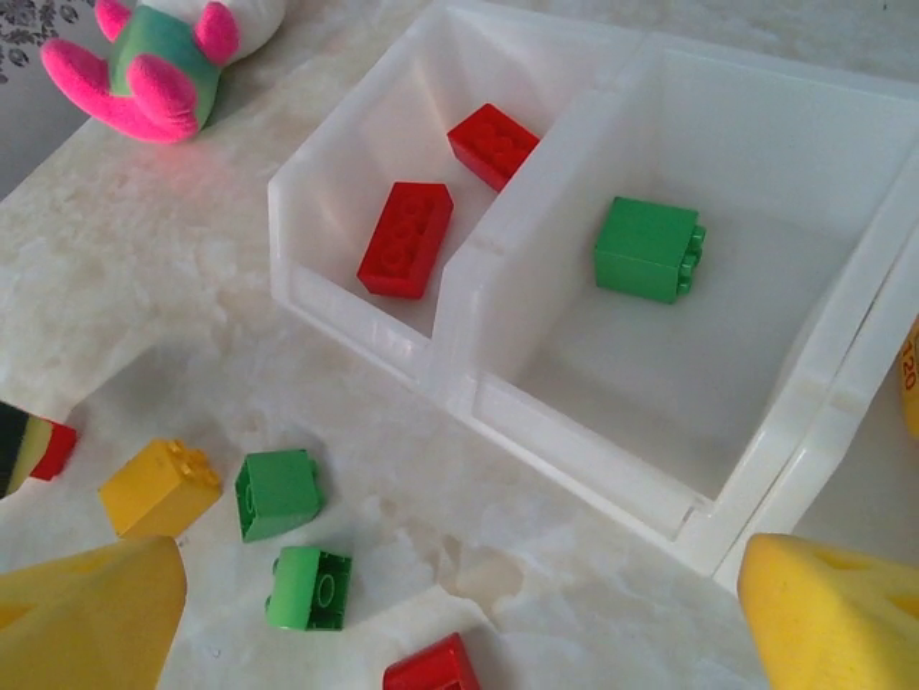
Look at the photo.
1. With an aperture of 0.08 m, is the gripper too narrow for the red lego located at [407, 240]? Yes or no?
No
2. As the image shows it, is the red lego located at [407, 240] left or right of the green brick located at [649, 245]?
Left
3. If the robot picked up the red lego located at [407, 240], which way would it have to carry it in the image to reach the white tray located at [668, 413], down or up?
Down
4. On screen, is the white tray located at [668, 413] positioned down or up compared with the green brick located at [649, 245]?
Down
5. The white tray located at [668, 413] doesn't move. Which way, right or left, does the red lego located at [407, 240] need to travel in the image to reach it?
Right
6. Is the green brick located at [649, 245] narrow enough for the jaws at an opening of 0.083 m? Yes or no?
Yes
